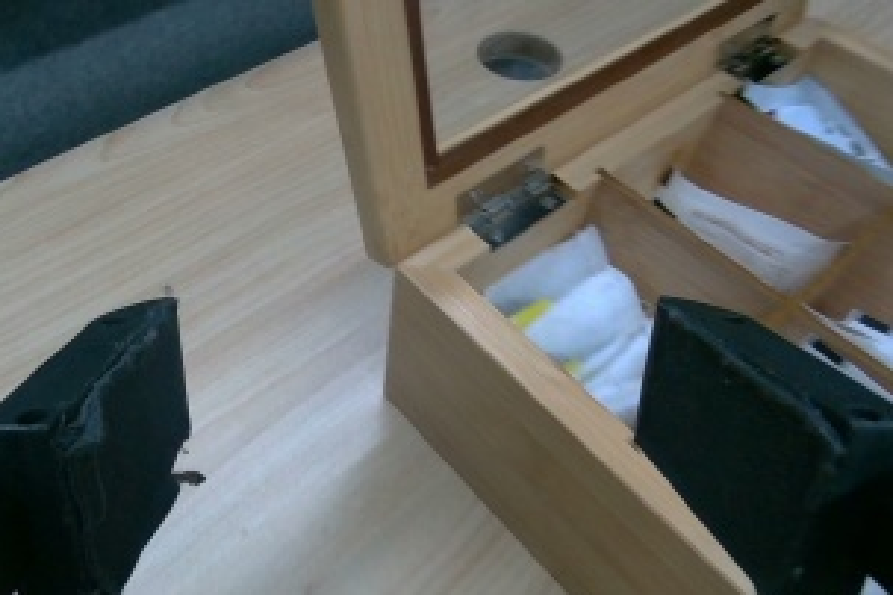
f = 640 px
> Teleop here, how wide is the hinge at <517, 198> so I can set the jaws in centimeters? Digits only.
1.8
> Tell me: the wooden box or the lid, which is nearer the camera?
wooden box
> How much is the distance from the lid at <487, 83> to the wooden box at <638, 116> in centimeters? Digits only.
15.1
